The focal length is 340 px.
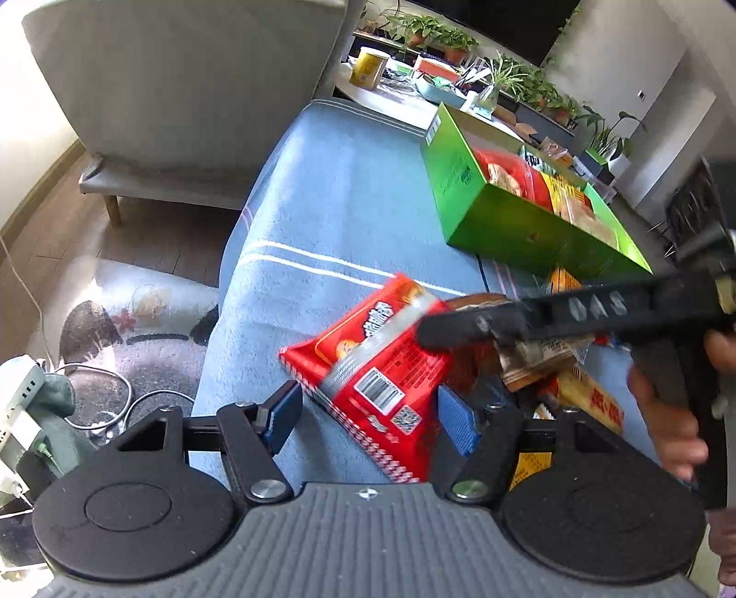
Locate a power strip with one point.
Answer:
(23,414)

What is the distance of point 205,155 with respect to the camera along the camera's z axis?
1.980 ft

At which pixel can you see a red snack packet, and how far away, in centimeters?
(372, 368), 14.4 centimeters

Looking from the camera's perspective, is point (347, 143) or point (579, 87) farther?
point (579, 87)

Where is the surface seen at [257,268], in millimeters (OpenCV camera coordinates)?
(-66, -24, 198)

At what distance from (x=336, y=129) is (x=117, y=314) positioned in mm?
615

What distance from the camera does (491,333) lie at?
0.125 meters

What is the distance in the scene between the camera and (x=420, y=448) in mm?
132

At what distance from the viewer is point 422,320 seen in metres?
0.152

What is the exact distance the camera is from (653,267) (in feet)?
7.910

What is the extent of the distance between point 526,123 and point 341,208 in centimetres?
268.2

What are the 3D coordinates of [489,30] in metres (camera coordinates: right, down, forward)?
(0.876, -2.014, 1.767)

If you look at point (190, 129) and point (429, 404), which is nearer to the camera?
point (429, 404)

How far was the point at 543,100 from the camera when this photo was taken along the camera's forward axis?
205.9cm

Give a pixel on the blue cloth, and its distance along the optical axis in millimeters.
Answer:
[345,207], 262 millimeters

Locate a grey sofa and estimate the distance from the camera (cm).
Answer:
(183, 92), 42.3 cm

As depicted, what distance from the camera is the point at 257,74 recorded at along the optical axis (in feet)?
1.340

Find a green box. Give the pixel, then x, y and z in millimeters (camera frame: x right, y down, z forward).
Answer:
(506, 215), at (113, -76, 259)

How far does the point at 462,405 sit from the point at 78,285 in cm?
87.9

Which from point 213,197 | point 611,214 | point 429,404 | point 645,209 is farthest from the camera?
point 645,209

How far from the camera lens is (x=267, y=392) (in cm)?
15.6

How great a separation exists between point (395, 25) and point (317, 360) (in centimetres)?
248.1
